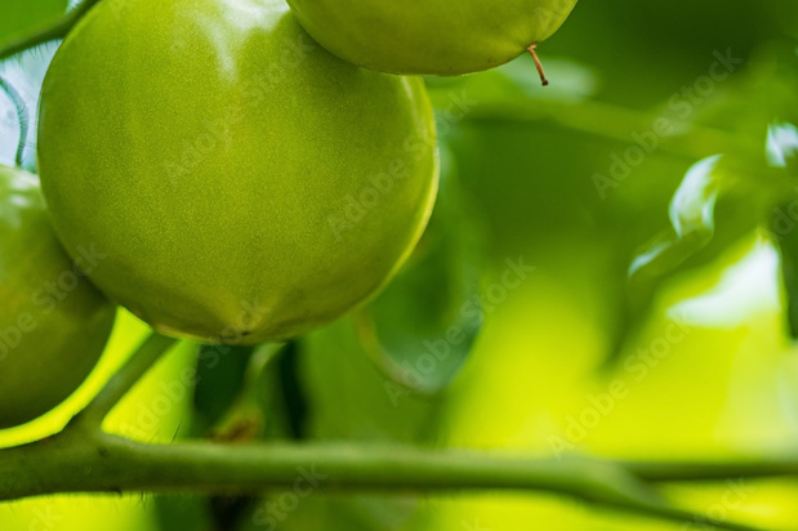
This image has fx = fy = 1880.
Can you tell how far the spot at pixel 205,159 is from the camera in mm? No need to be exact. 339 millimeters.
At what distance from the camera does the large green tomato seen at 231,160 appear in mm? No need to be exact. 339 millimeters.
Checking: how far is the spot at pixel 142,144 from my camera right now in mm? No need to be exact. 339 millimeters.
